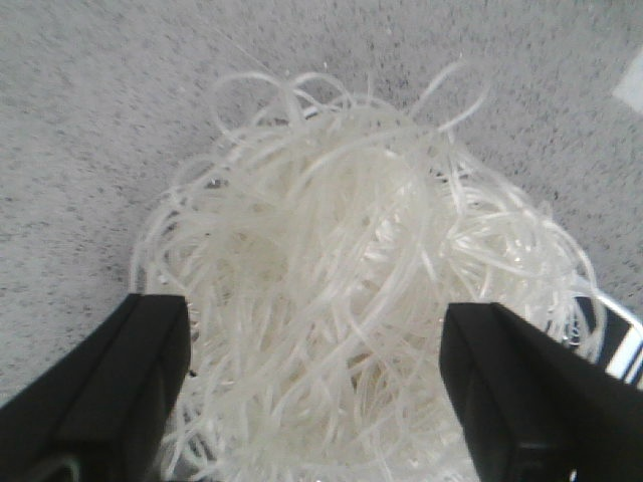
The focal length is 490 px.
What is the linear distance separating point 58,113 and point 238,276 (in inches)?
5.81

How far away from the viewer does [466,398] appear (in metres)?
0.093

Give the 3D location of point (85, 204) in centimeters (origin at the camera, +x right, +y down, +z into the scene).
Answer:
(-11.9, -0.7, 24.9)

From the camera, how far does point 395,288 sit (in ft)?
0.588

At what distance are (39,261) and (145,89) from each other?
0.103m

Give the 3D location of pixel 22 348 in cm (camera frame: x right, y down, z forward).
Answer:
(-13.9, 6.0, 23.0)

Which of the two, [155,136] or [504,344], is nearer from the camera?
[504,344]

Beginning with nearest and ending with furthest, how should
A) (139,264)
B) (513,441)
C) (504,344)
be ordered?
(513,441) < (504,344) < (139,264)

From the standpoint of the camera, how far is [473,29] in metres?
0.287

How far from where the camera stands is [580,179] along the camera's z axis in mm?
265

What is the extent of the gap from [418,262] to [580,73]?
0.178 m

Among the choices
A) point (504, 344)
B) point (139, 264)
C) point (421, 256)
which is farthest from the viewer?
point (139, 264)

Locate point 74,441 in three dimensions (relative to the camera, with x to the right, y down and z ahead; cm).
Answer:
(-3.4, 3.0, 6.8)

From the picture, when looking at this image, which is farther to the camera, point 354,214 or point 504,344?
point 354,214

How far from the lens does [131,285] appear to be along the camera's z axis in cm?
23.9

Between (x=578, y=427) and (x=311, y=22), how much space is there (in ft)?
0.847

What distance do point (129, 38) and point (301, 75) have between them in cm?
9.8

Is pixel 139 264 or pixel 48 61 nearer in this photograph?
pixel 139 264

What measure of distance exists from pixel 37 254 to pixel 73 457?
0.204m

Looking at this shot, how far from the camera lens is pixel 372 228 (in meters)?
0.185

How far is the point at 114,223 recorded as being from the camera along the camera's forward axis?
0.810 ft

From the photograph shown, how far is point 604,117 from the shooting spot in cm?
27.5

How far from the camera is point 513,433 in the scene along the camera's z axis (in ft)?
0.238
